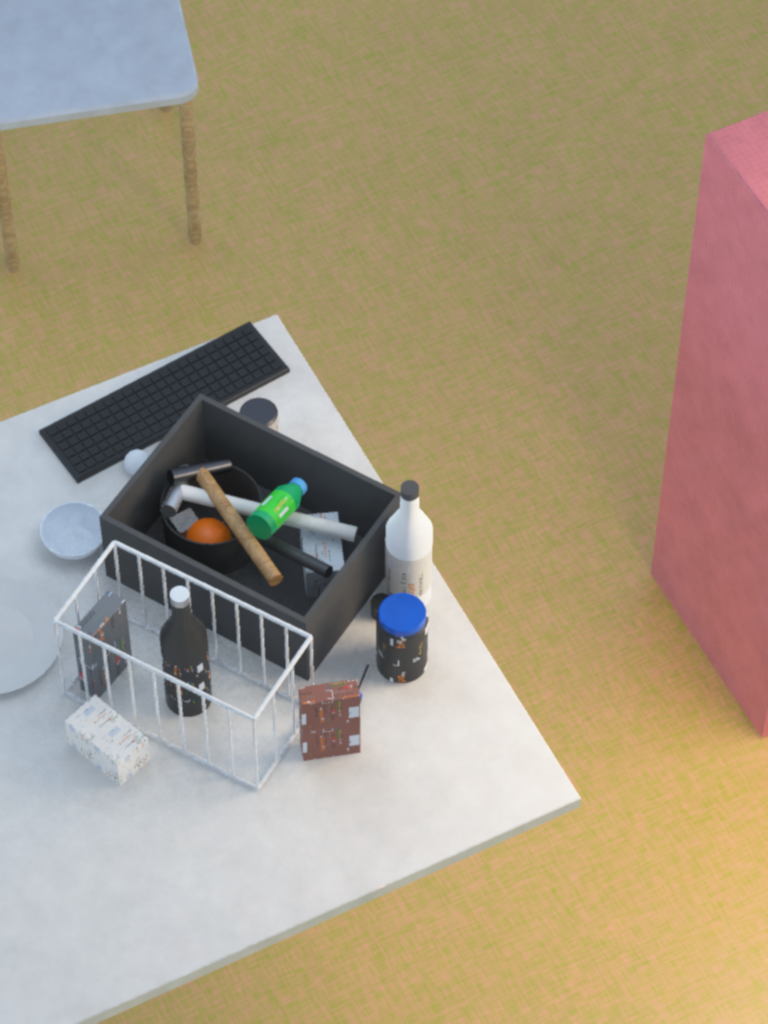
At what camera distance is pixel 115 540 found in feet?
16.63

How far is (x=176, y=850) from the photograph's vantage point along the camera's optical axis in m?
4.99

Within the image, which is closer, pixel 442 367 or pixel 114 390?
pixel 114 390

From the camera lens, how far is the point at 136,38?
20.534 feet

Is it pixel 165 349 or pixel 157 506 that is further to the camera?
pixel 165 349

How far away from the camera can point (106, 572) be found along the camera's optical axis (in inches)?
207.96

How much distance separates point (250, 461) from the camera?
5356 millimetres

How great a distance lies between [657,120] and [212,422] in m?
1.81

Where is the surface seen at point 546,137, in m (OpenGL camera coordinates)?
(0.346, 0.799, -6.726)

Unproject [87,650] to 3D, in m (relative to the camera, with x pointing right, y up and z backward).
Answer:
(-0.473, -0.221, -5.037)

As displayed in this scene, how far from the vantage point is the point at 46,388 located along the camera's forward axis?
6329mm

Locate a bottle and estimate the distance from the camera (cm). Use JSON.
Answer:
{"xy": [409, 547], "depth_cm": 509.8}

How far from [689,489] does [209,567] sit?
963 mm

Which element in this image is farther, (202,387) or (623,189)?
(623,189)

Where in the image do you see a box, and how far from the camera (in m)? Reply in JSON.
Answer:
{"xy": [329, 719], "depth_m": 4.992}

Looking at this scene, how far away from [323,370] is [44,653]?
1.35m

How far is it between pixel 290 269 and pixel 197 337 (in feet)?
0.85

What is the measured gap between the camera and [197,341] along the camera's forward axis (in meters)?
6.40

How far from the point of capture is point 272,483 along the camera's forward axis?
5369 millimetres
